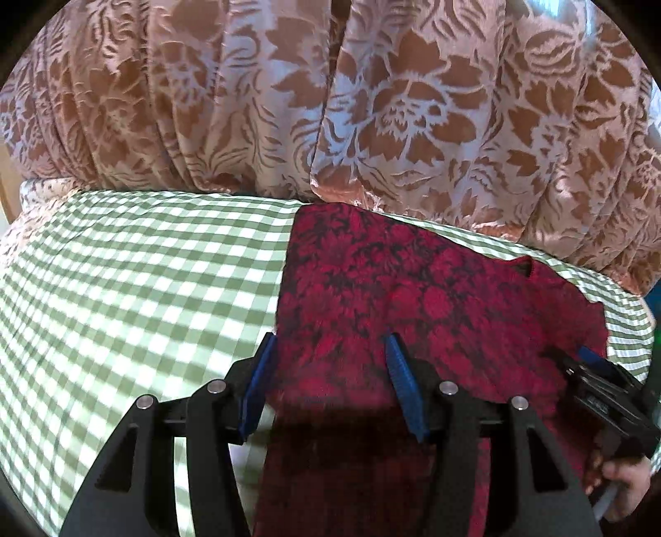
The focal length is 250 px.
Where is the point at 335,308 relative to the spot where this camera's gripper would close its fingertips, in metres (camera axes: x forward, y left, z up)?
(0.015, -0.003, 0.016)

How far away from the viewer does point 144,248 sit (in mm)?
228

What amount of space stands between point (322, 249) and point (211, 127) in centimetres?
23.7

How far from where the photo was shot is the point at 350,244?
171mm

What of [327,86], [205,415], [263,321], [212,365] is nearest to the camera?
[205,415]

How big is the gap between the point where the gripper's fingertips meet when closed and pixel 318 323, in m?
0.01

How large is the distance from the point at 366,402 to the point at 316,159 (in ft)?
0.93

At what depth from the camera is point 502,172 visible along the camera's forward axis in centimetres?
28.9

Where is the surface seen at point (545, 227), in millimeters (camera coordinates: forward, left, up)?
(303, -357, 81)

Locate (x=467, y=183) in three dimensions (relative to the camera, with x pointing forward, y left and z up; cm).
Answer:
(31.8, -20.3, 13.8)

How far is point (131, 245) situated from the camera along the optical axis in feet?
0.75

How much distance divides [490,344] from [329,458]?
4.72 inches

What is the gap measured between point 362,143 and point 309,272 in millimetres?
228

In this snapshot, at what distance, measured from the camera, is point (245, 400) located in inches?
2.87

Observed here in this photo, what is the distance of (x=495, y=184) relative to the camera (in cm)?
31.0

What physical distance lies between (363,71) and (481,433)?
317 millimetres

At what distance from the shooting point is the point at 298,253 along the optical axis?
0.17 m

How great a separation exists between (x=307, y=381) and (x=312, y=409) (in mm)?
14

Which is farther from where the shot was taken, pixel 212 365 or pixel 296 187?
pixel 296 187

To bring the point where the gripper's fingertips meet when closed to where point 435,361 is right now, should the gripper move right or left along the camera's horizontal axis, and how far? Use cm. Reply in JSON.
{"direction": "right", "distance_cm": 5.9}

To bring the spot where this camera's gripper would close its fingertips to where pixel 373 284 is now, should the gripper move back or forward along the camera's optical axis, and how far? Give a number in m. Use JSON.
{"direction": "forward", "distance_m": 0.026}

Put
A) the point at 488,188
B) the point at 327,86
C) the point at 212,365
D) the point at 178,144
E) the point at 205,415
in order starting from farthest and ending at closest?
the point at 488,188
the point at 178,144
the point at 327,86
the point at 212,365
the point at 205,415

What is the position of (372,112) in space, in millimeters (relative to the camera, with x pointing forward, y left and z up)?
(270, -54, 208)

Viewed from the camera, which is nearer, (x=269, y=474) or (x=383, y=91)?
(x=269, y=474)

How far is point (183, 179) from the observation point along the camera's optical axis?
32.6cm

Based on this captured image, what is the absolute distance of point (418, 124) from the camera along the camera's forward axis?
255mm

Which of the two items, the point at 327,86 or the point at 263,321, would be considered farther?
the point at 327,86
